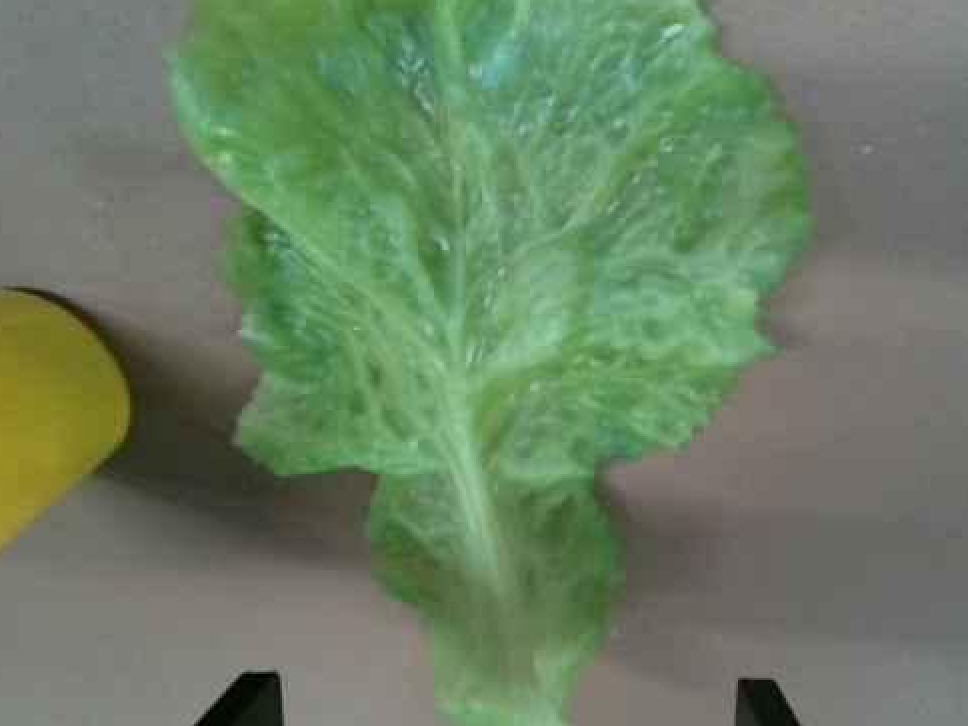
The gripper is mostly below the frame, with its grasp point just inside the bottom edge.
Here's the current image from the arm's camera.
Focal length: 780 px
Determine the left-right offset of the green lettuce leaf at pixel column 485, row 353 from the fingertips.

left 0.5 centimeters

